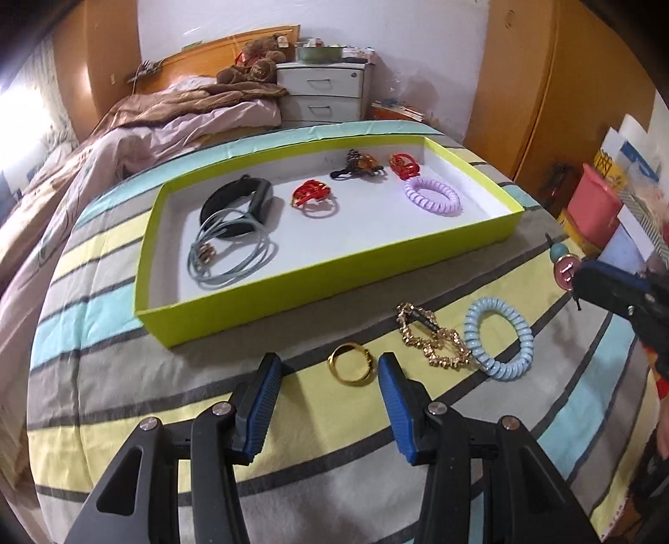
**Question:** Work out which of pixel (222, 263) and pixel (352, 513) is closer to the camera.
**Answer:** pixel (352, 513)

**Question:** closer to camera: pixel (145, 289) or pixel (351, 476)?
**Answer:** pixel (351, 476)

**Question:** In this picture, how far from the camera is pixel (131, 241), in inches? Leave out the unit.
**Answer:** 7.1

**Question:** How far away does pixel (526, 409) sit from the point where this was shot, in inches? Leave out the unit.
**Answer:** 4.1

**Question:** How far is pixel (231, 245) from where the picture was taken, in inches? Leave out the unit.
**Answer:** 6.7

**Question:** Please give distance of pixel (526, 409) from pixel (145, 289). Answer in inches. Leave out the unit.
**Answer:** 8.9

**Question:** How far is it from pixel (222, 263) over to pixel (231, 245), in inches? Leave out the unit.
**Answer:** 0.7

